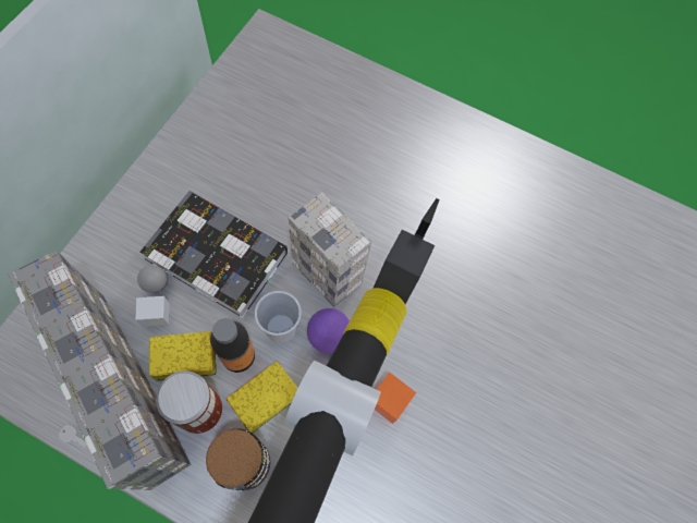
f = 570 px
Are the camera and the cup at (x=278, y=315) separated by more than 0.4 m? (yes/no) -> yes
Need depth of the spot at (x=151, y=313) from the camera. Use meters. Just the number. -> 0.845
Say the depth of the sponge at (x=263, y=397). Use meters. Just the number. -> 0.813
Which is farther from the spot the photo was taken from, the spot at (x=377, y=26) or the spot at (x=594, y=352)? -> spot at (x=377, y=26)
Which object has the greater depth, the spot at (x=330, y=218) or the spot at (x=224, y=229)? -> spot at (x=224, y=229)
Pick the nearer of the spot at (x=20, y=147) and the spot at (x=375, y=315). -> spot at (x=375, y=315)
the depth at the ball at (x=151, y=278), in meters? Just the number. -> 0.859
